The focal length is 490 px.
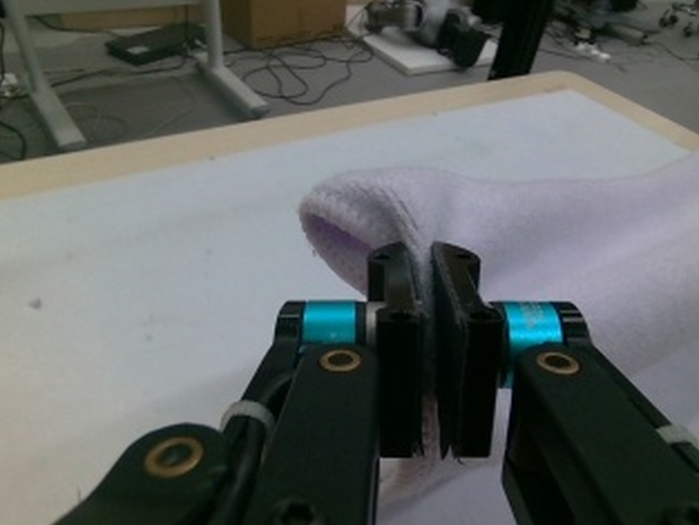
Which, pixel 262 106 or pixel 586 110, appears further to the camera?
pixel 262 106

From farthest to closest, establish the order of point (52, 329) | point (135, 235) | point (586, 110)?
point (586, 110)
point (135, 235)
point (52, 329)

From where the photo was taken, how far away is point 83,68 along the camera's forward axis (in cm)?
184.9

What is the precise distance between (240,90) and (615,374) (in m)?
1.80

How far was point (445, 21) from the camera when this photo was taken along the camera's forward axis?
2248 millimetres

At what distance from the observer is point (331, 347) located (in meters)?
0.07

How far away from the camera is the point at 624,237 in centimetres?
17.8

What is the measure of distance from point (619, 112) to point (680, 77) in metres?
2.67

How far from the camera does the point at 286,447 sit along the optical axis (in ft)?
0.18

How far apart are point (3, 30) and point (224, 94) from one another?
99.5 cm

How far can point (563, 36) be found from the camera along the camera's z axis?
283.1 centimetres

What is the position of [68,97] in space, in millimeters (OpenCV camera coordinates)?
(-953, -561, 1678)

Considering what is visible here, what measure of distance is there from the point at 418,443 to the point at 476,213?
9.6 centimetres

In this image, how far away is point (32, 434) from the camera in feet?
0.62

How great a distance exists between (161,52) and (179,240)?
198.9 cm

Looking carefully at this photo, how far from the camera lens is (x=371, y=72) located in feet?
6.98

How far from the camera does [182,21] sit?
2.10 metres

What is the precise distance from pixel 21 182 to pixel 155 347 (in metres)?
0.17

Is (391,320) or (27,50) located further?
(27,50)

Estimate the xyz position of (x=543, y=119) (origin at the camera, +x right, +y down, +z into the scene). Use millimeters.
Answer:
(183, -134, 446)

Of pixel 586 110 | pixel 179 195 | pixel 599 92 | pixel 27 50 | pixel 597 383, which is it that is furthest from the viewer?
pixel 27 50

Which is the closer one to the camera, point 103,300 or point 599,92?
point 103,300

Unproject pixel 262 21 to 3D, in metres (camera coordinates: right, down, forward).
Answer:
(-0.376, -1.047, 2.114)
